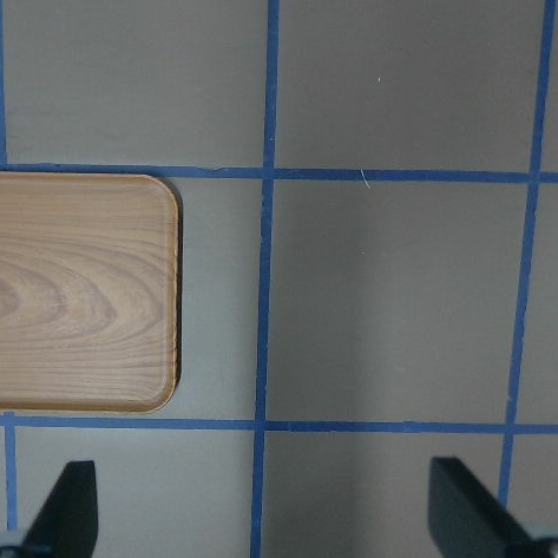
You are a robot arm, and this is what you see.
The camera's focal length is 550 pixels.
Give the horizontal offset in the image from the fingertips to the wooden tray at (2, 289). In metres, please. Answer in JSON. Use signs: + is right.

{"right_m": -0.216}

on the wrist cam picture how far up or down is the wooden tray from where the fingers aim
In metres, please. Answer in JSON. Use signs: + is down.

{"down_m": -0.005}

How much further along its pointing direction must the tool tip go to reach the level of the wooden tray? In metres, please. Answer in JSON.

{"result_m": 0.355}

